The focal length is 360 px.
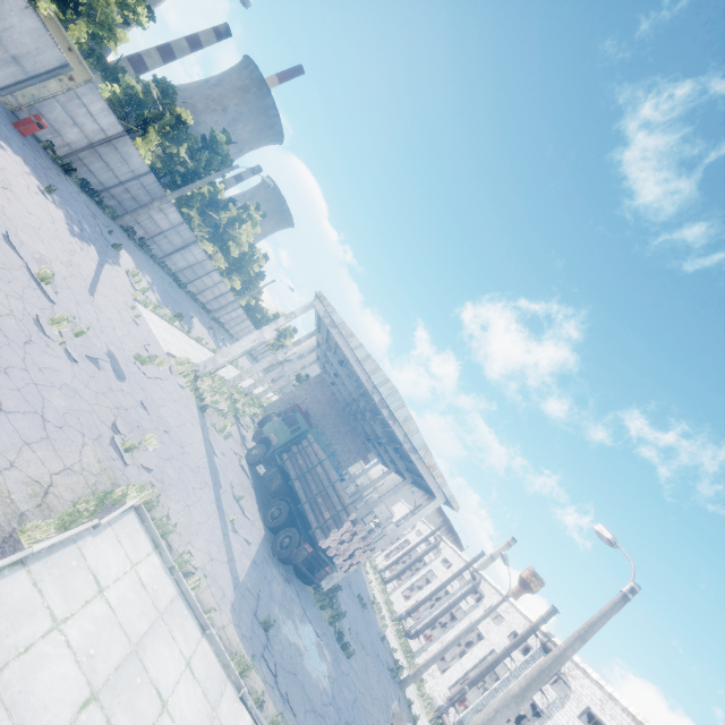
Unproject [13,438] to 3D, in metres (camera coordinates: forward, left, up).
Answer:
(5.87, 5.66, -1.24)

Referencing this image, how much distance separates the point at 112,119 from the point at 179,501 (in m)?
20.4

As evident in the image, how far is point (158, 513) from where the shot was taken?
8555 millimetres

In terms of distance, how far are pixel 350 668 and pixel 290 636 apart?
604 cm

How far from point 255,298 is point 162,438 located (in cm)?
5047

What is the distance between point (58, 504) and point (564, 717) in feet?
110

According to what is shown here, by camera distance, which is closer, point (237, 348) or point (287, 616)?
point (287, 616)

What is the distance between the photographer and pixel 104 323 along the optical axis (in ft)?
40.2

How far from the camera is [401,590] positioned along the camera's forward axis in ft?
161

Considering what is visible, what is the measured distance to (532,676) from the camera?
871cm

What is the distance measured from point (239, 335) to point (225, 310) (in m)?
12.5

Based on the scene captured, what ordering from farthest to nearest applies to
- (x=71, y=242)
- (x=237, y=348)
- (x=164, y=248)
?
(x=164, y=248), (x=237, y=348), (x=71, y=242)

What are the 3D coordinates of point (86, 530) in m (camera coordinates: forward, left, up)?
(6.20, 4.72, -2.88)

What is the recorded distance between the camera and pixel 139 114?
22453mm

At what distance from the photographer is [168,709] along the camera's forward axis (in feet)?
18.5

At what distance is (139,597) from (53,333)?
6.51 meters

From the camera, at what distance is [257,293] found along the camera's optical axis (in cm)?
5400

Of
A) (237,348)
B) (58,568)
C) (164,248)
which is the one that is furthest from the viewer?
(164,248)

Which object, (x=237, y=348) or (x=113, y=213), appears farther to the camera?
(x=113, y=213)

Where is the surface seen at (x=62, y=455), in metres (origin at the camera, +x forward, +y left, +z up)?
(6.71, 5.55, -1.73)

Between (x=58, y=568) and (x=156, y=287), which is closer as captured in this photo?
(x=58, y=568)

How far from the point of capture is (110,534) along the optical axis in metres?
6.68

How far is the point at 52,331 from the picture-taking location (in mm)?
8836
